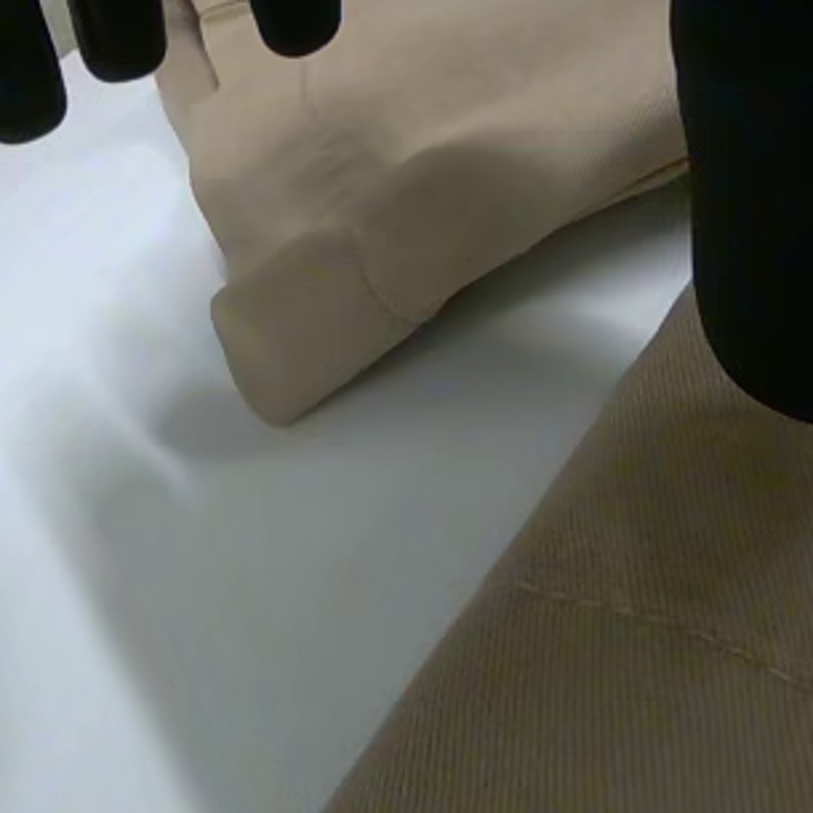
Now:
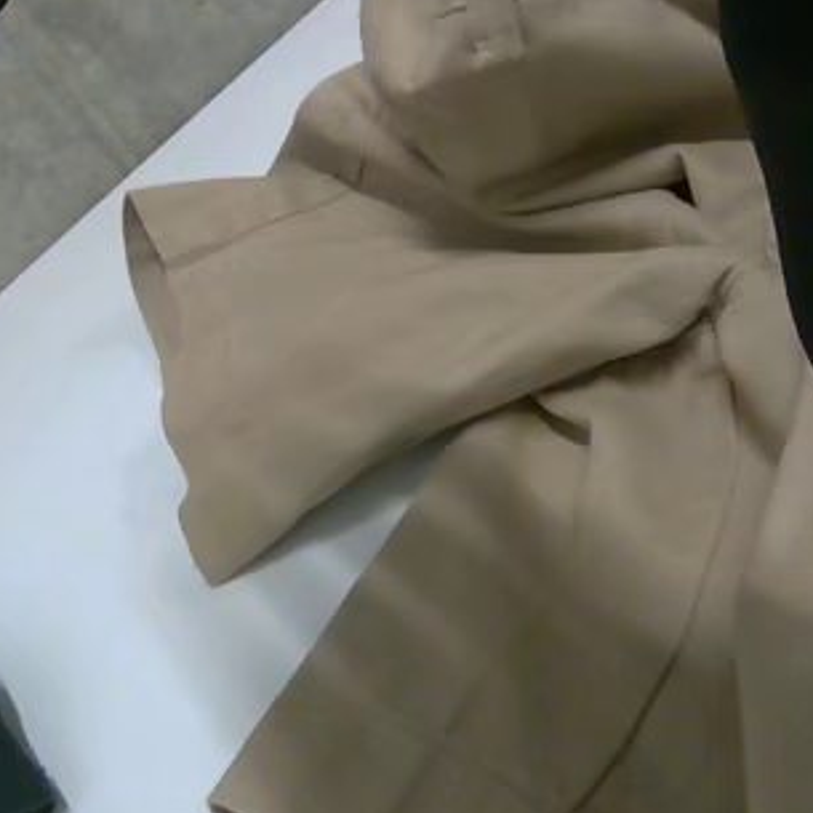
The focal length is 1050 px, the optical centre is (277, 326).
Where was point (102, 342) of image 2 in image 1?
[102, 145]
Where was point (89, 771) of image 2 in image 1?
[16, 744]
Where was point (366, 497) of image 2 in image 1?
[571, 276]
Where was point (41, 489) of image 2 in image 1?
out of view
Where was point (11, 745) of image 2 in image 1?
out of view
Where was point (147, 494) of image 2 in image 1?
[155, 310]
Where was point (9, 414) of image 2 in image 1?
out of view
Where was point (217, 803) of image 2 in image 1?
out of view
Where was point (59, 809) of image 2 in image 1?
out of view
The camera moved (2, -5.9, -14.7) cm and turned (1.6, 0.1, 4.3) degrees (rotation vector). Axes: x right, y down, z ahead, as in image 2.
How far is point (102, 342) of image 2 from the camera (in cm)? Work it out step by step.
In image 1: (102, 145)
Lens distortion: small
Without the rotation = (102, 145) rotated by (-1.6, -0.1, -4.3) degrees = (89, 189)
Parallax in y = 189 − 342 = -153 px
Pixels from centre = 189 − 326 = -137 px
Depth = (focal length × move down − pixels from centre × move ahead) / parallax = (1050 × (-5.9) − (-137) × (-14.7)) / (-153) = (-6195 − 2013.9) / (-153) = -8208.9 / (-153) = 53.7 cm
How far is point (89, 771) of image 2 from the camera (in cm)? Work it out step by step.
In image 1: (16, 744)
Lens distortion: small
Without the rotation = (16, 744) rotated by (-1.6, -0.1, -4.3) degrees = (45, 797)
Parallax in x = 45 − 89 = -44 px
Pixels from centre = 45 − 277 = -232 px
Depth = (focal length × move right − pixels from centre × move ahead) / parallax = (1050 × 2 − (-232) × (-14.7)) / (-44) = (2100 − 3410.4) / (-44) = -1310.4 / (-44) = 29.8 cm
